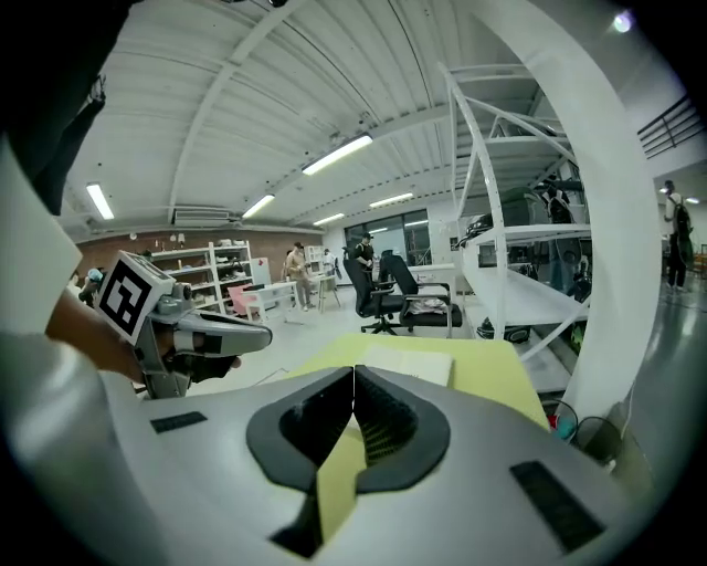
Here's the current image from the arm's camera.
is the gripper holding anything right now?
No, its black fingers are together at the tips with nothing visible between them.
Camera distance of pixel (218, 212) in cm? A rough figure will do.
320 cm
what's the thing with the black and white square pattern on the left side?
It's a fiducial marker mounted on another hand-held gripper device.
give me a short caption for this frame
Fisheye view from a gripper in a bright workshop with shelves, office chairs and a few people in the background.
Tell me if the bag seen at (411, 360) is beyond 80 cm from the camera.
No
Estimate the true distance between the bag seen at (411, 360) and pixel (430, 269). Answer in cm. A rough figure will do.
203 cm
